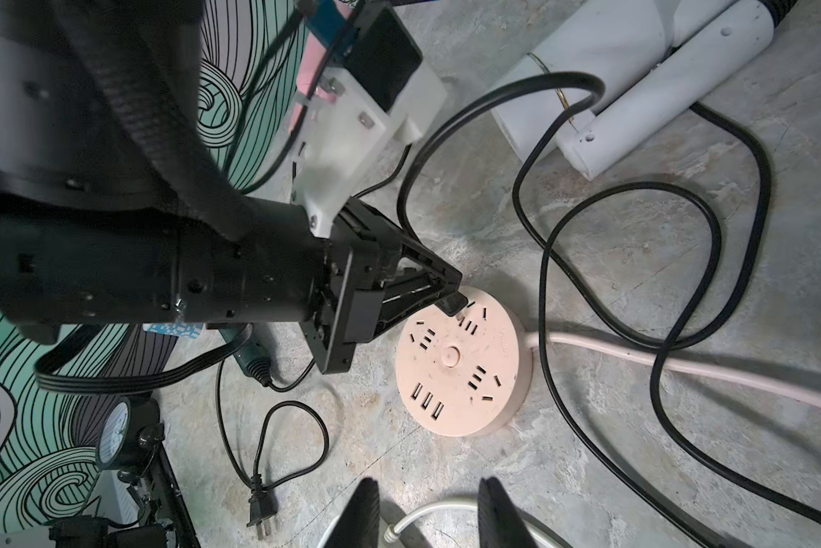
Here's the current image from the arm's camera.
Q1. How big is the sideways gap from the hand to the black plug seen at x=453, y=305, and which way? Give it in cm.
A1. Right 2.3 centimetres.

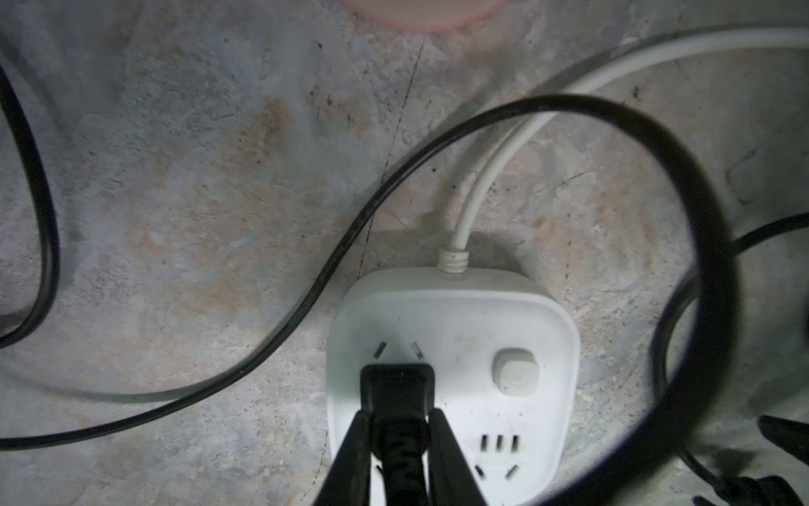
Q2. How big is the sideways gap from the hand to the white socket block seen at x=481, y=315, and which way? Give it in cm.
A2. Right 2.9 centimetres.

